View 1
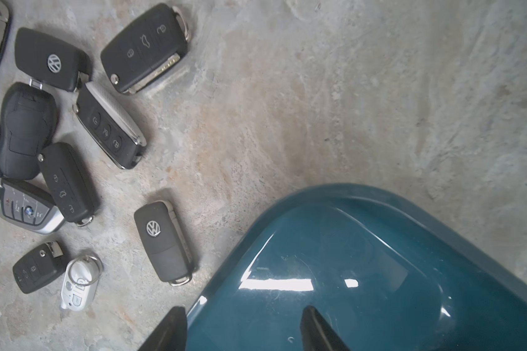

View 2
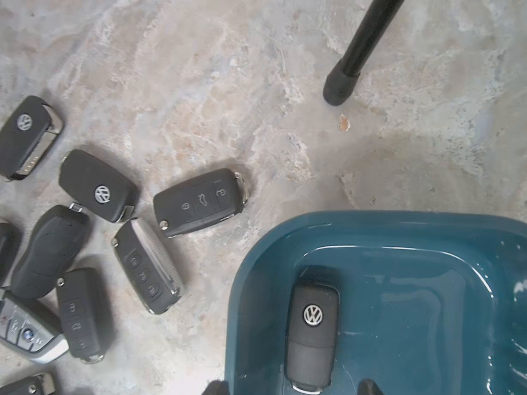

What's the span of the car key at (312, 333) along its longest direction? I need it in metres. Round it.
0.07 metres.
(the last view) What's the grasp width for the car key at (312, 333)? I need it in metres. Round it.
0.03 metres.
